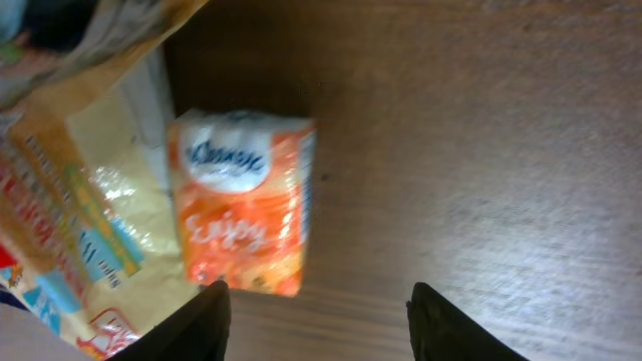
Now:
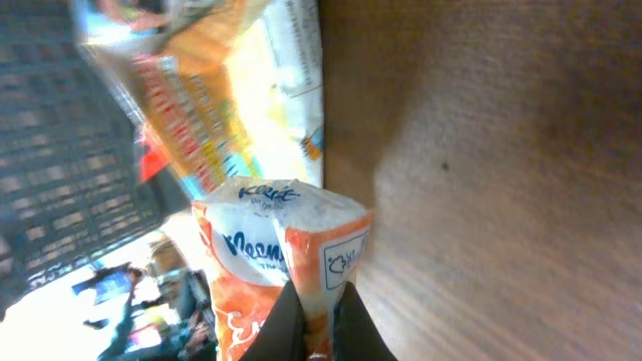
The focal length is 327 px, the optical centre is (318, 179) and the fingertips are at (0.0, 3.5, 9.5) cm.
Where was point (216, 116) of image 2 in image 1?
[63, 186]
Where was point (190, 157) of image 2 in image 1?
[47, 245]
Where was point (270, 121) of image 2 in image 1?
[132, 180]
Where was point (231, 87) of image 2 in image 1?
[75, 148]
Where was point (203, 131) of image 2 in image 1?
[55, 207]
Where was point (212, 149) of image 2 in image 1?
[67, 228]
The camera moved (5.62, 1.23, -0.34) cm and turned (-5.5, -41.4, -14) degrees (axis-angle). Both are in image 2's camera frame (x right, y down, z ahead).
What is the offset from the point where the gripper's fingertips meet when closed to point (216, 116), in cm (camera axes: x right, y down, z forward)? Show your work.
Same point in image 1: (63, 186)
Lens distortion: small
With the camera's turn undone = (63, 186) rotated by (5.5, 41.4, 14) degrees = (343, 132)
Disparity in x = 343 − 216 = 127 px
Pixels from centre = 343 − 318 = 25 px
Depth = (focal length × move right − pixels from centre × move ahead) / disparity = (327 × 5.62 − 25 × (-0.34)) / 127 = (1837.74 − (-8.5)) / 127 = 1846.24 / 127 = 14.5 cm
Right of the camera = (x − centre x) × depth / focal length = (216 − 318) × 14.5 / 327 = -4.5 cm
Down from the camera = (y − centre y) × depth / focal length = (116 − 179) × 14.5 / 327 = -2.8 cm
From the fingertips = (right, down, depth) − fingertips = (-4.5, -2.8, 14.5) − (0.0, 3.5, 9.5) = (-4.5, -6.3, 5.0) cm
Between the fingers? no
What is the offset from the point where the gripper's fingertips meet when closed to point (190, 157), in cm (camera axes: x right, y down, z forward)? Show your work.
Same point in image 1: (47, 245)
Lens distortion: small
With the camera's turn undone = (47, 245) rotated by (5.5, 41.4, 14) degrees = (325, 175)
Disparity in x = 325 − 190 = 135 px
Pixels from centre = 325 − 318 = 7 px
Depth = (focal length × move right − pixels from centre × move ahead) / disparity = (327 × 5.62 − 7 × (-0.34)) / 135 = (1837.74 − (-2.38)) / 135 = 1840.12 / 135 = 13.6 cm
Right of the camera = (x − centre x) × depth / focal length = (190 − 318) × 13.6 / 327 = -5.3 cm
Down from the camera = (y − centre y) × depth / focal length = (157 − 179) × 13.6 / 327 = -0.9 cm
From the fingertips = (right, down, depth) − fingertips = (-5.3, -0.9, 13.6) − (0.0, 3.5, 9.5) = (-5.3, -4.4, 4.1) cm
Between the fingers? no
